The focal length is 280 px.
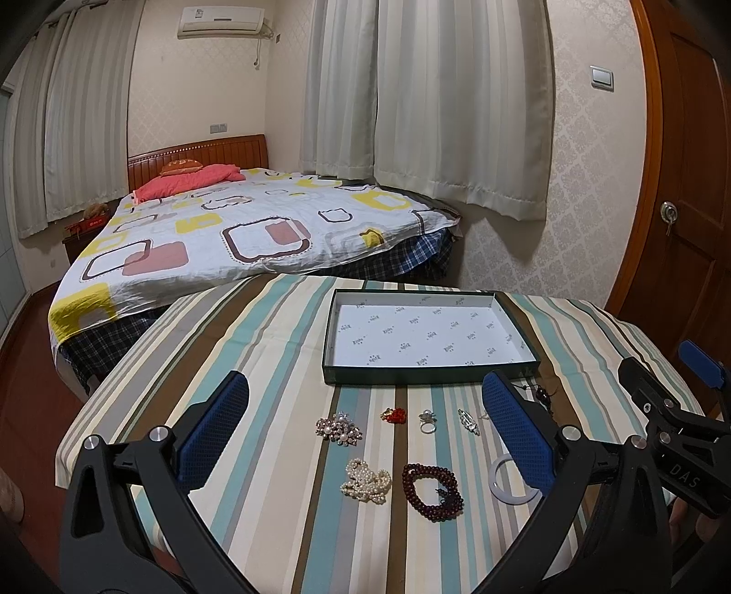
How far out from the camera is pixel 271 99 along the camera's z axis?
84.33 inches

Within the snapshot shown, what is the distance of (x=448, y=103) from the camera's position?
2.871 ft

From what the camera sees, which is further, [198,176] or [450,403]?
[198,176]

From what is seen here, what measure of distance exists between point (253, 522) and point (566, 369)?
20.11 inches

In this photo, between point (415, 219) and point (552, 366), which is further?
point (415, 219)

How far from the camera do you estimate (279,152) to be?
2.324m

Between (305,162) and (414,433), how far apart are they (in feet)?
6.120

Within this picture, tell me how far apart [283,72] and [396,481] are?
284.0 centimetres

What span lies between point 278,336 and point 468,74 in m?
1.128

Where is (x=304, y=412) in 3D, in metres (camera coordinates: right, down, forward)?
(-0.077, 0.149, 0.329)

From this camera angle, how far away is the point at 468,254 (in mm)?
1189

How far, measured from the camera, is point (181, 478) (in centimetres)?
5.3

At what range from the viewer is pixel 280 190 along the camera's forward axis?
4.552ft

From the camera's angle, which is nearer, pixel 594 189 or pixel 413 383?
pixel 413 383

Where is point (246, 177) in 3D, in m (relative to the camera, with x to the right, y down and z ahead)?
(-1.004, -0.987, 2.069)

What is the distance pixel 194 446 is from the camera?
0.064 metres

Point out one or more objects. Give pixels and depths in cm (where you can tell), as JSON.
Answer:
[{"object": "shallow dark green box", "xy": [429, 379], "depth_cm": 37.1}, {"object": "ring", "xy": [427, 421]}, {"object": "pearl necklace", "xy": [366, 482]}, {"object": "pearl brooch", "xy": [339, 427], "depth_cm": 30.1}, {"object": "red charm", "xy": [394, 416], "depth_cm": 32.2}, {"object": "bed", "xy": [238, 237], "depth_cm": 76.3}]

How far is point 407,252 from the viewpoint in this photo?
3.414 ft
